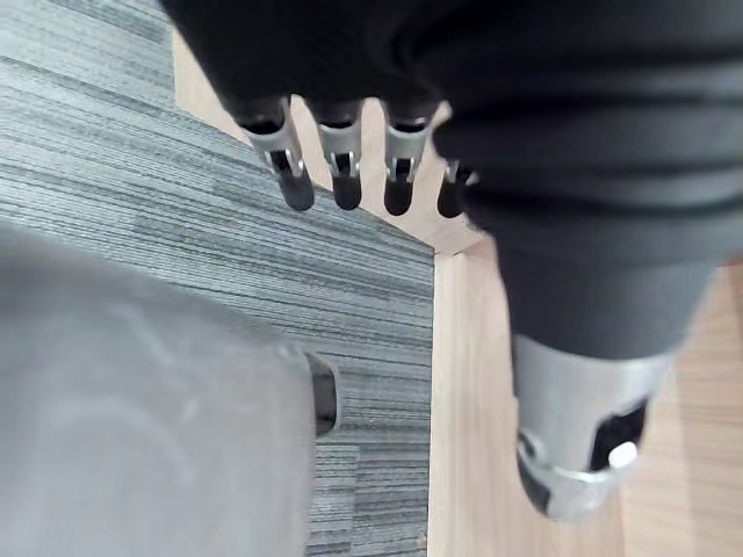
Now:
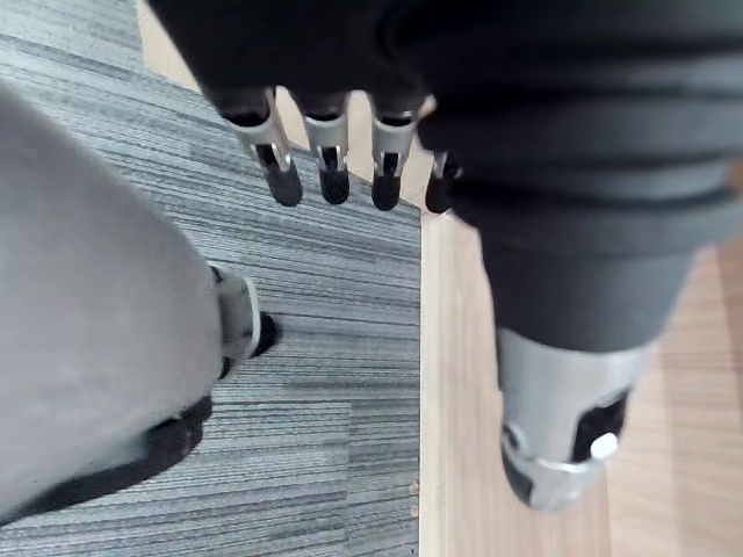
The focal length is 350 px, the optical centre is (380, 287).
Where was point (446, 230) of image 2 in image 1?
[459, 269]
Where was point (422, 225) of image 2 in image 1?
[435, 264]
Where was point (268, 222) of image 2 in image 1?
[285, 257]
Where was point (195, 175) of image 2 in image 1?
[216, 210]
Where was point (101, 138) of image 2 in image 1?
[127, 171]
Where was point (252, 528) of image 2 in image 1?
out of view
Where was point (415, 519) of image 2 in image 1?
out of view
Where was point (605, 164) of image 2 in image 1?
on the gripper
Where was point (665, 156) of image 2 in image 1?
on the gripper
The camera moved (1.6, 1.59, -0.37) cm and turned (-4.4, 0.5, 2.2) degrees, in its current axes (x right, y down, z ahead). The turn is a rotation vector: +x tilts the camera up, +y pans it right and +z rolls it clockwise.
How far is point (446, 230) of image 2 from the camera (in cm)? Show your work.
Same point in image 1: (459, 269)
Lens distortion: small
Without the rotation = (459, 269) rotated by (4.4, -0.5, -2.2) degrees = (455, 239)
Parallax in x = 455 - 446 = 9 px, too small to triangulate
Depth ~ 55.9 cm
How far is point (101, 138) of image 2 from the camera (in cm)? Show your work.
Same point in image 1: (127, 171)
Lens distortion: small
Without the rotation = (127, 171) rotated by (4.4, -0.5, -2.2) degrees = (110, 150)
Parallax in y = 150 - 138 = 12 px
Pixels from centre = 150 - 287 = -137 px
Depth = (focal length * move down - pixels from centre * move ahead) / parallax = (350 * 1.59 - (-137) * (-0.37)) / 12 = (556.5 - 50.69) / 12 = 505.81 / 12 = 42.2 cm
